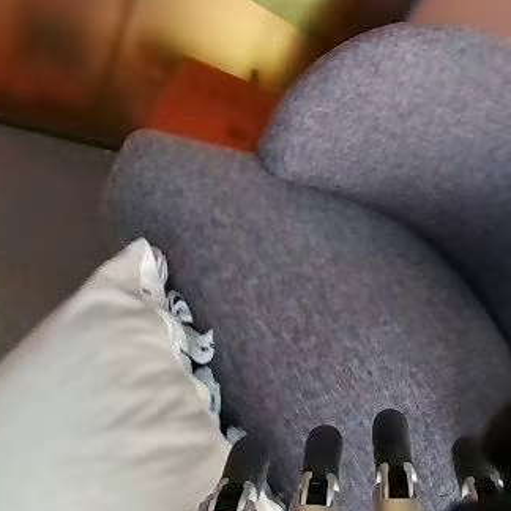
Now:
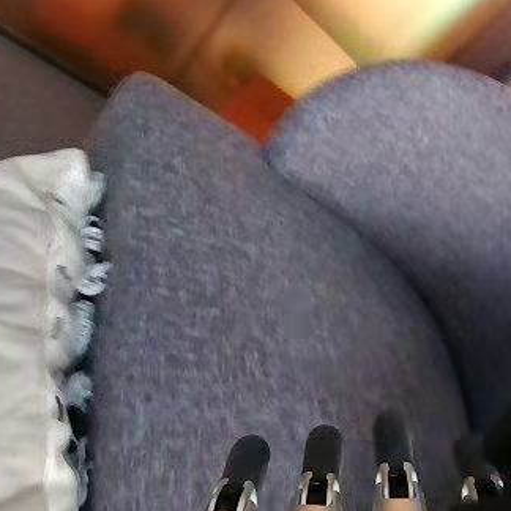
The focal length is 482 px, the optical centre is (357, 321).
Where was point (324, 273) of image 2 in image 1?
[360, 261]
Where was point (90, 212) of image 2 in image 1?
[166, 287]
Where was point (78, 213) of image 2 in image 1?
[162, 294]
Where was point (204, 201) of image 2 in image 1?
[255, 241]
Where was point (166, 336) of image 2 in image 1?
[294, 376]
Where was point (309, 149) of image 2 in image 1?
[305, 147]
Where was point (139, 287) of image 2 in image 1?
[255, 344]
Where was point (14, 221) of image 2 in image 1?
[133, 327]
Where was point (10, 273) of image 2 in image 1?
[157, 374]
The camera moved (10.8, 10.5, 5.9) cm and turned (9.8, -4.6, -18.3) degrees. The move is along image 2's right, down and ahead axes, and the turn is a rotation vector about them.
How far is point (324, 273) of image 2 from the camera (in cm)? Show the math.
In image 1: (360, 261)
Lens distortion: small
Without the rotation = (360, 261) rotated by (-9.8, 4.6, 18.3) degrees = (404, 352)
Shift in x = 404 - 324 = 80 px
Pixels from centre = 404 - 357 = 47 px
Depth = (focal length × move right - pixels from centre × move ahead) / shift = (482 × 10.8 - 47 × 5.9) / 80 = (5205.6 - 277.3) / 80 = 4928.3 / 80 = 61.6 cm
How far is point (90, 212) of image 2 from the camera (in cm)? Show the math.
In image 1: (166, 287)
Lens distortion: small
Without the rotation = (166, 287) rotated by (-9.8, 4.6, 18.3) degrees = (217, 318)
Shift in x = 217 - 90 = 127 px
Pixels from centre = 217 - 357 = -140 px
Depth = (focal length × move right - pixels from centre × move ahead) / shift = (482 × 10.8 - (-140) × 5.9) / 127 = (5205.6 - (-826)) / 127 = 6031.6 / 127 = 47.5 cm
